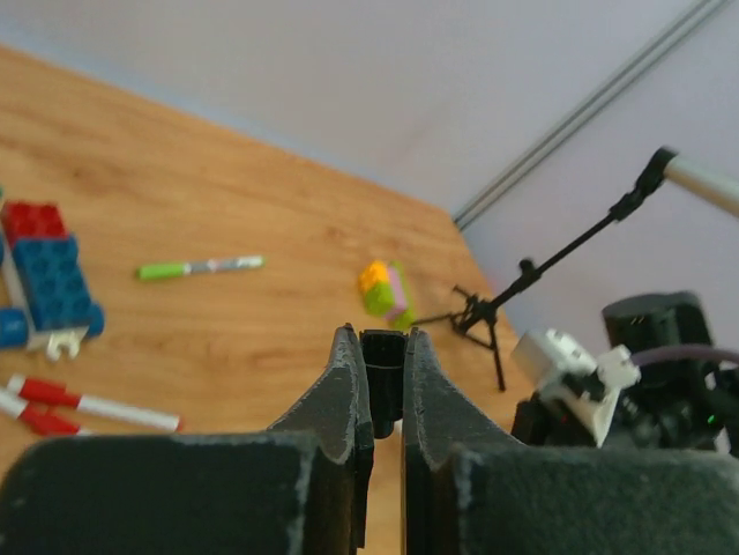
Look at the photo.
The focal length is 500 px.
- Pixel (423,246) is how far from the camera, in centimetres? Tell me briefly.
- Measured from the camera, pixel (423,246) is 83.6 centimetres away.
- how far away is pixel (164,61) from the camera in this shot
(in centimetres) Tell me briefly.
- Pixel (164,61) sits 57.2 centimetres from the camera.
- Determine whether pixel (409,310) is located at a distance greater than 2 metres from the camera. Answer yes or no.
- no
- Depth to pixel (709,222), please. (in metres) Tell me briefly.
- The range from the camera to pixel (709,222) is 0.735 metres.
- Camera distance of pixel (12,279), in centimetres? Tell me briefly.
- Along the camera's viewing axis, pixel (12,279) is 34.5 centimetres out.
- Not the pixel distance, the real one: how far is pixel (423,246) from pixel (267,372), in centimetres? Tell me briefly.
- The segment joining pixel (423,246) and pixel (267,372) has a length of 43.9 centimetres.
